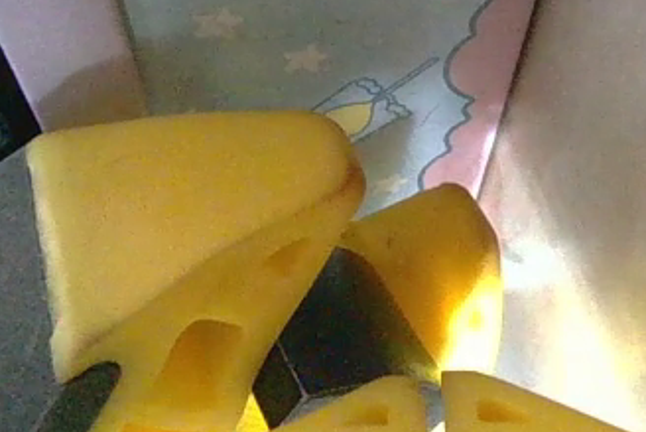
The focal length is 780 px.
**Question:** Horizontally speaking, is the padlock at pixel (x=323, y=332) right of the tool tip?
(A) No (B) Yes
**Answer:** A

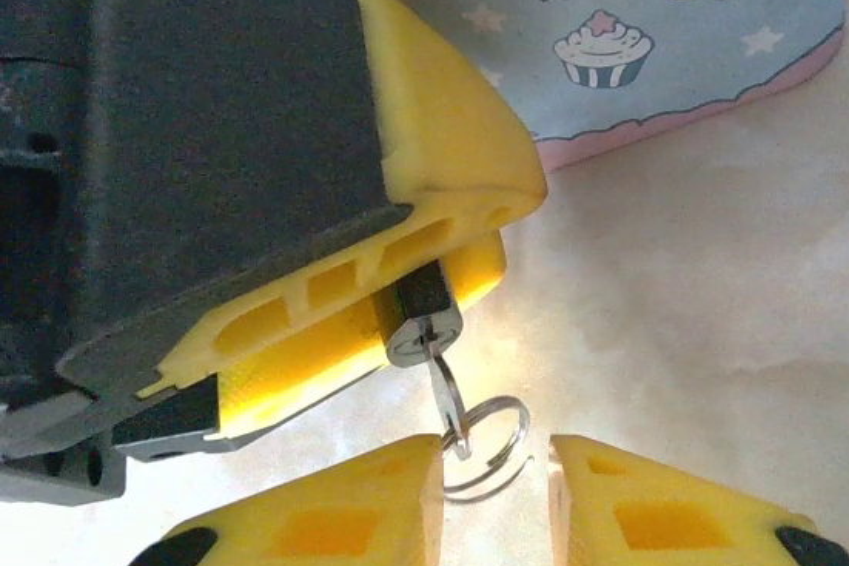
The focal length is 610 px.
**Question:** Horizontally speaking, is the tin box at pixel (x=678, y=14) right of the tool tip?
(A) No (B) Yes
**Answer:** B

